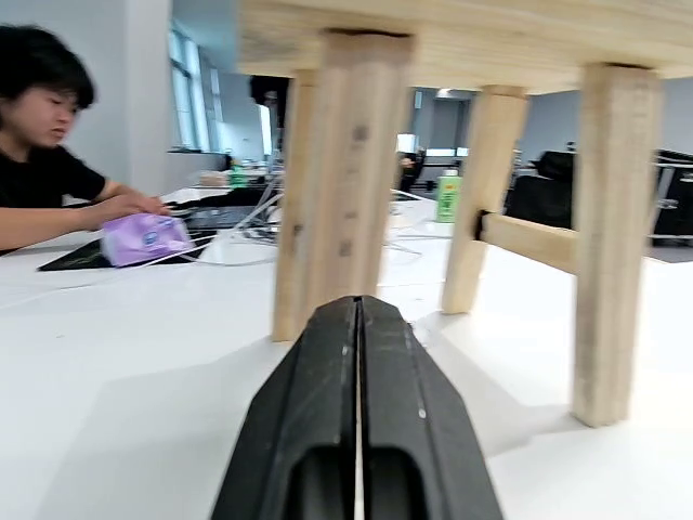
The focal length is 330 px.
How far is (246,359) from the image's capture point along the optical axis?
28.8 centimetres

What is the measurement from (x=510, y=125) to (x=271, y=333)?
0.285m

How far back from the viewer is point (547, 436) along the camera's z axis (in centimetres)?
20.6

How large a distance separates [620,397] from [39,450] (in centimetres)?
36.4

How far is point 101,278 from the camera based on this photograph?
1.589 ft

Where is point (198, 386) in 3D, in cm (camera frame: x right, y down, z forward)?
(-11.9, 7.9, 25.3)

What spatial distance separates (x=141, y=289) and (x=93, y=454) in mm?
297

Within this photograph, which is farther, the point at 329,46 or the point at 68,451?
the point at 68,451

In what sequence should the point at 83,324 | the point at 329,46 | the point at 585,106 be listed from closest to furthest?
1. the point at 329,46
2. the point at 585,106
3. the point at 83,324

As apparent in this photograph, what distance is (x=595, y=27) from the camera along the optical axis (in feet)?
0.398

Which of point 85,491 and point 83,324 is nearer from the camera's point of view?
point 85,491

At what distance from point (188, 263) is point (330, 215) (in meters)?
0.492

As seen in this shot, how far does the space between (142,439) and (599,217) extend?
0.299 metres

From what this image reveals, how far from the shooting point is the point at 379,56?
0.138 m

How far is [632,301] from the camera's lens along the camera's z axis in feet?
0.646

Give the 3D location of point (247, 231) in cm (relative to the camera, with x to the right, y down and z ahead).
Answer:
(-26.0, -12.7, 80.4)

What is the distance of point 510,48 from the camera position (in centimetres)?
15.0

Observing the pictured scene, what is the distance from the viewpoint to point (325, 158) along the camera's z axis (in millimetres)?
147

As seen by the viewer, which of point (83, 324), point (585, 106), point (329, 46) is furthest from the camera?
point (83, 324)

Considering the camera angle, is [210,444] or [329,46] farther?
[210,444]

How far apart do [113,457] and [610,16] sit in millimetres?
312

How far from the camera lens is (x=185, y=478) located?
17.9cm

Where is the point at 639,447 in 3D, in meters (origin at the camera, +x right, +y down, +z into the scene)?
(0.173, 0.100, 0.196)
